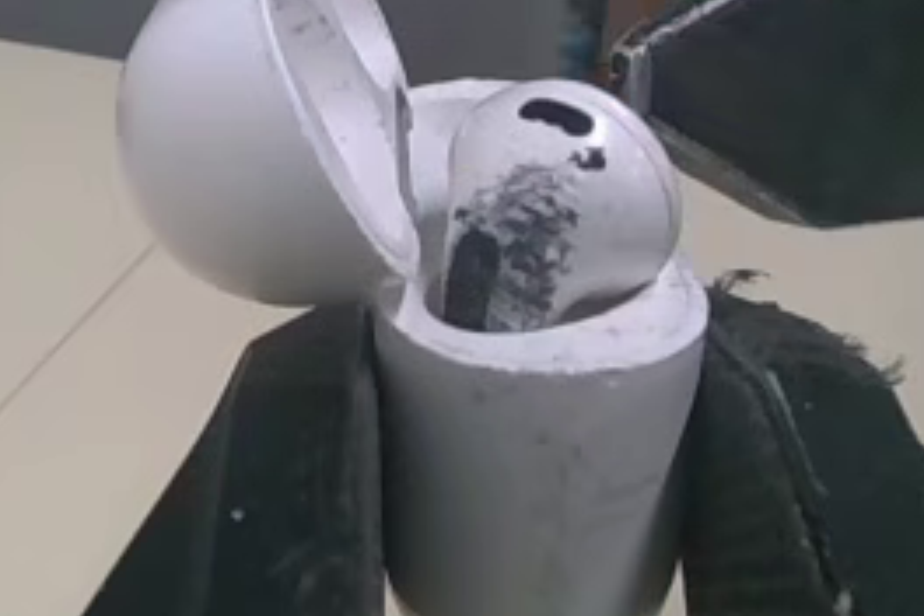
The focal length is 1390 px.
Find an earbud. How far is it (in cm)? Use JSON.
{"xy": [565, 211], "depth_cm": 8.2}
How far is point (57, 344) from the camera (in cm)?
41.3
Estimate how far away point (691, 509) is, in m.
0.083
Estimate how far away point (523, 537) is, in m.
0.081
